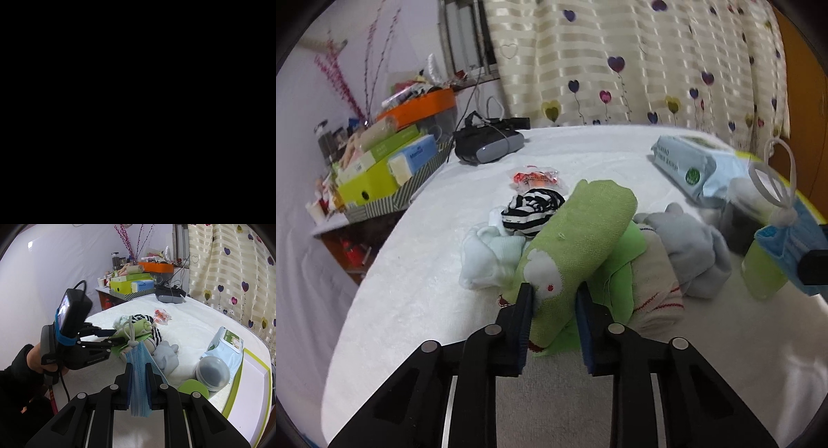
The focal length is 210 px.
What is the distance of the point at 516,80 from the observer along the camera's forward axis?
498 mm

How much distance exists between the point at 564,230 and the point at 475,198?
0.713ft

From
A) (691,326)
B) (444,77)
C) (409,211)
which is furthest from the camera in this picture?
(444,77)

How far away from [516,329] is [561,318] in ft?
0.12

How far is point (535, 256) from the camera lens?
11.8 cm

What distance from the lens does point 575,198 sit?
0.13m

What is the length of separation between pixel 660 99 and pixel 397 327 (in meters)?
0.91

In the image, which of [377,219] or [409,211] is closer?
[409,211]

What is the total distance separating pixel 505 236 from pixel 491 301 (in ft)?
0.18

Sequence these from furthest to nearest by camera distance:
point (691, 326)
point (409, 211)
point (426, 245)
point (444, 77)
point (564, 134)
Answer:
point (444, 77)
point (564, 134)
point (409, 211)
point (426, 245)
point (691, 326)

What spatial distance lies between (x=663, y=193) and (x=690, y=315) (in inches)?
6.90

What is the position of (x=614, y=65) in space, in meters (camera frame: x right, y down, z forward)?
(0.219, -0.585, 0.544)

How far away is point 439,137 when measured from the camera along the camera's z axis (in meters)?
0.61

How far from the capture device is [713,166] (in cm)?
18.6

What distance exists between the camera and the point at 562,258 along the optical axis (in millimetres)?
112

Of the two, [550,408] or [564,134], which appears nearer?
[550,408]

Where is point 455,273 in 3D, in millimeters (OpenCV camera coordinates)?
(-94, 39, 192)

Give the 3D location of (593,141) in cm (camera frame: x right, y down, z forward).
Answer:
(8.9, -19.7, 41.9)

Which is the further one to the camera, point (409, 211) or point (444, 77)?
point (444, 77)

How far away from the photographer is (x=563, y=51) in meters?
0.48

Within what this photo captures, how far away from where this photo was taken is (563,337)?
0.12 meters

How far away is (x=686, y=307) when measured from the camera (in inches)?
5.31

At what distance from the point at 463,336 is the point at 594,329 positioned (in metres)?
0.11
